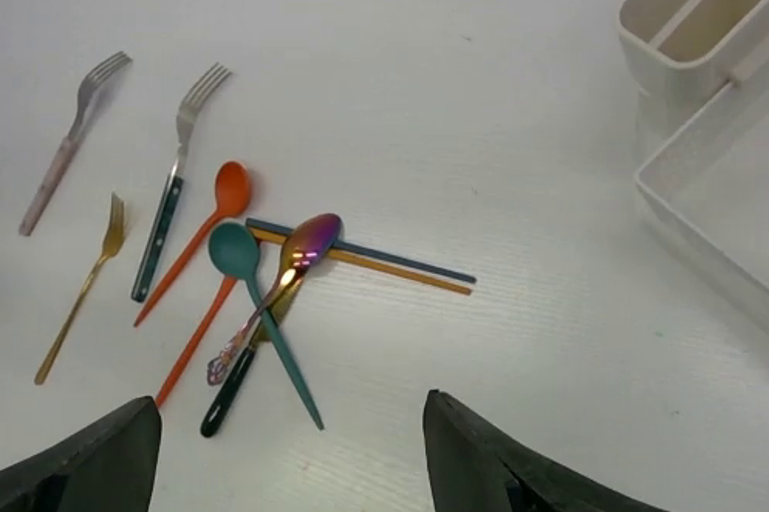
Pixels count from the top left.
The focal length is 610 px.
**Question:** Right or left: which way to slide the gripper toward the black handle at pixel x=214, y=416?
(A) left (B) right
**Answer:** A

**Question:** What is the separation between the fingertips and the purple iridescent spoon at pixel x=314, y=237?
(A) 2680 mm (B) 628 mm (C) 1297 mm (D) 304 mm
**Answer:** D

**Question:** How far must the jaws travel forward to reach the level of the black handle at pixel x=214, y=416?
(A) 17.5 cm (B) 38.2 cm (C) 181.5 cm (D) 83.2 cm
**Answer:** A

